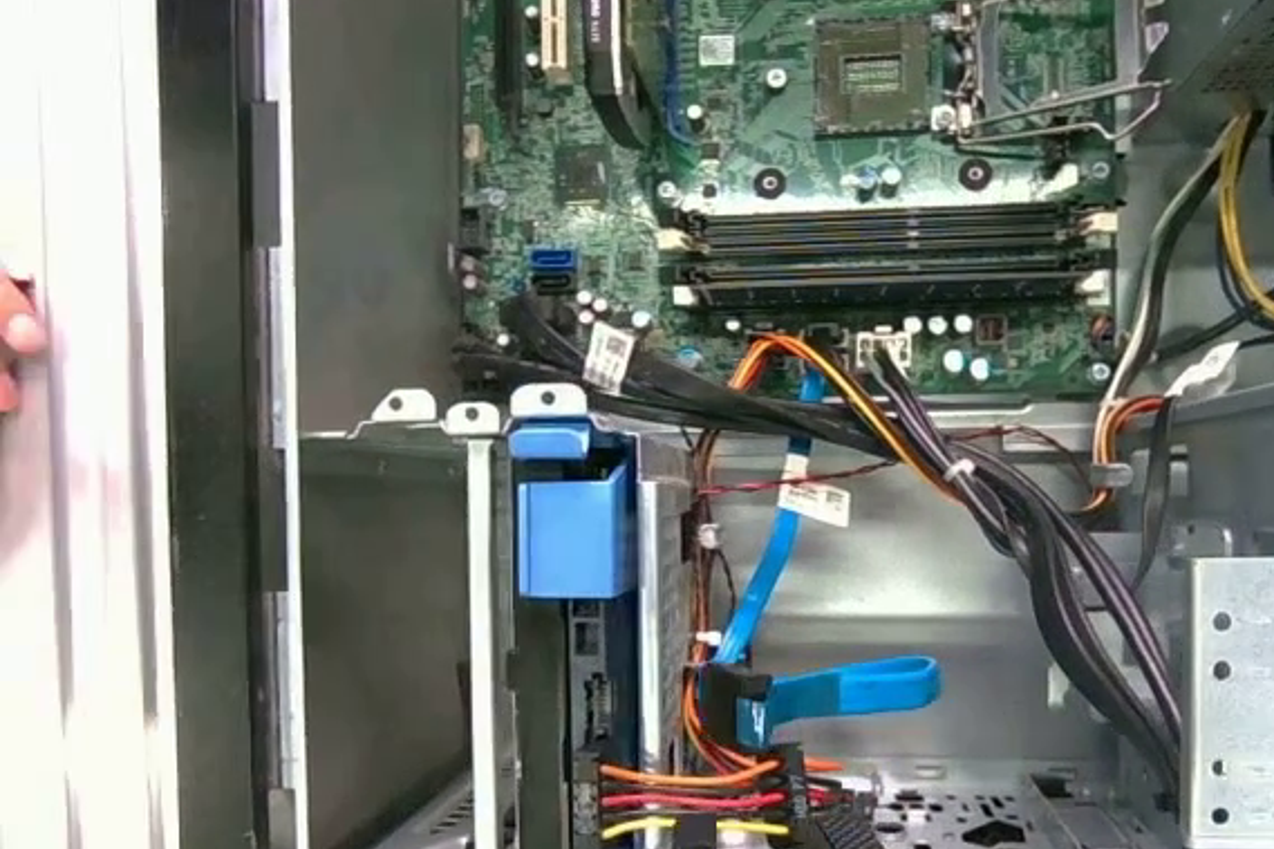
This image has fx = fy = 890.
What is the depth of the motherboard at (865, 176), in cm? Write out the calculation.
Real size: about 24.7 cm
Edges: (464, 167), (1120, 182)
Apparent size = sqrt((1120 - 464)^2 + (182 - 167)^2) = 656 px
Distance from the camera = focal length * real size / apparent size = 890 * 24.7 / 656 = 33.5 cm
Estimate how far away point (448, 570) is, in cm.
34.2
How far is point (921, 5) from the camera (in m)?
0.325
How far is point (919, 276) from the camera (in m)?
0.314
